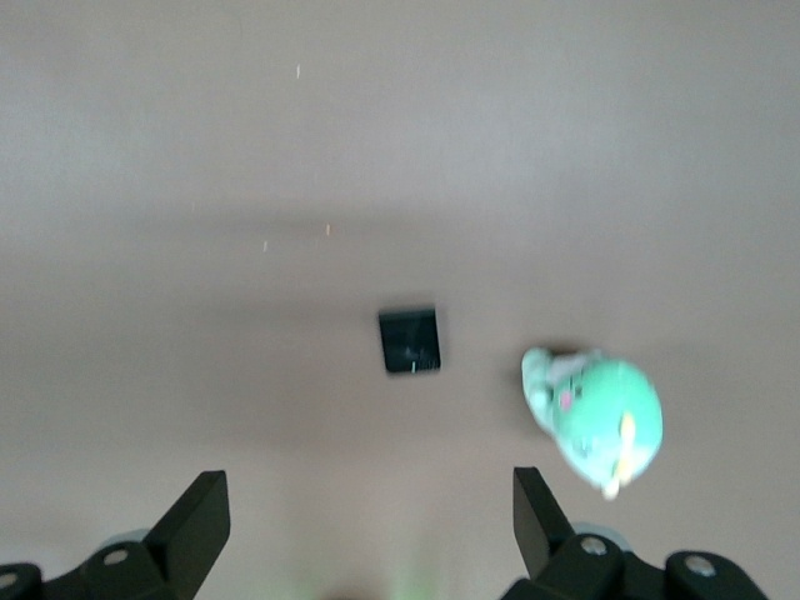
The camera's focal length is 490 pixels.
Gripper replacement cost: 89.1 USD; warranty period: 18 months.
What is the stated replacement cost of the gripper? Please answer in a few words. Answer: 89.1 USD
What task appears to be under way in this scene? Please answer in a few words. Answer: Possibly preparing to pick up an object
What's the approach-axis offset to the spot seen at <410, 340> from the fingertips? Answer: 17.4 inches
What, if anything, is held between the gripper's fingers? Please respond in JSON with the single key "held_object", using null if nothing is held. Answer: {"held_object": null}
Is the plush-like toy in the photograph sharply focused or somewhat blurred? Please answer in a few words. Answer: Somewhat blurred
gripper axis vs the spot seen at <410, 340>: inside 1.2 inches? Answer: no
